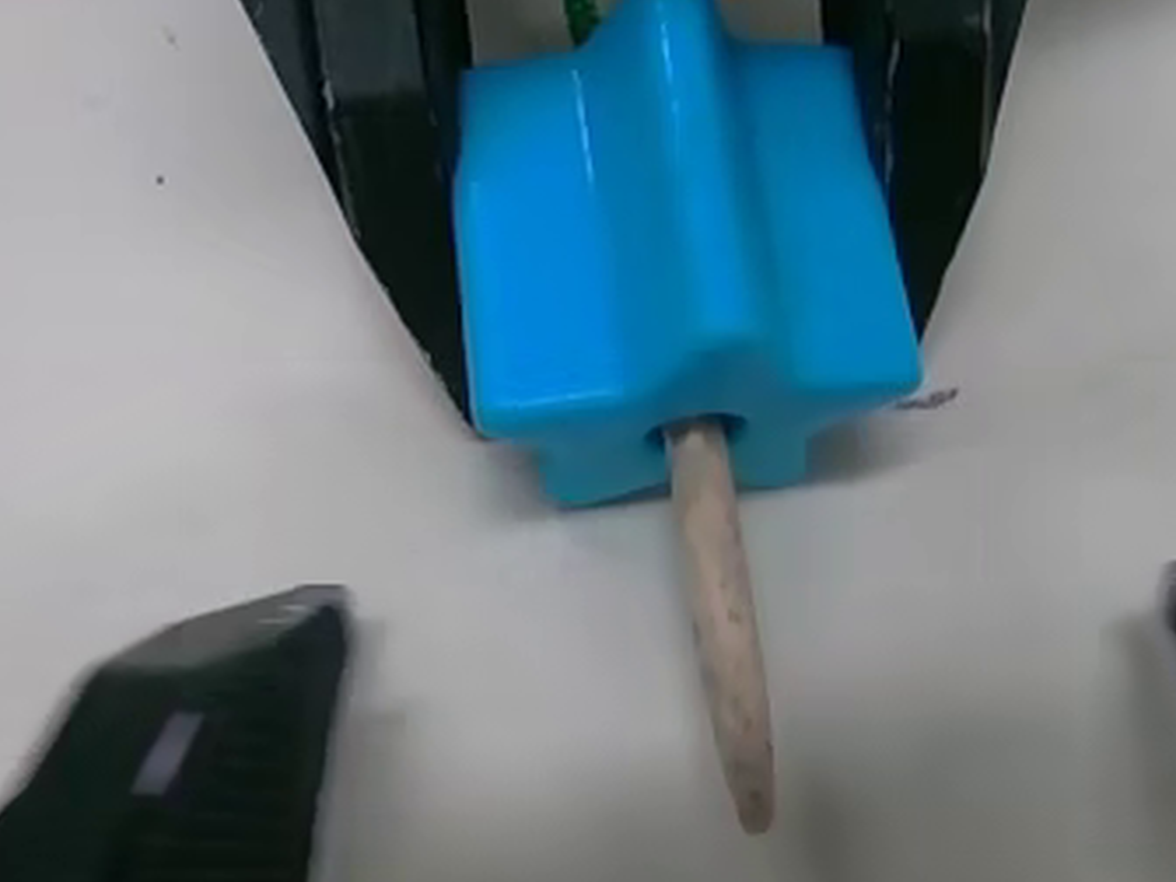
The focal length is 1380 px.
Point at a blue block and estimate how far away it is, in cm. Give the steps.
Location: (673, 211)
Edges: (461, 251), (882, 209)
Apparent size = √((882 − 461)² + (251 − 209)²) = 423 px
Actual size ≈ 3.1 cm
Distance = focal length × actual size ÷ apparent size = 1380 × 3.1 ÷ 423 = 10.1 cm
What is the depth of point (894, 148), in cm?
10.2
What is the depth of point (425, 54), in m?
0.097
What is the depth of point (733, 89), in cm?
9.9
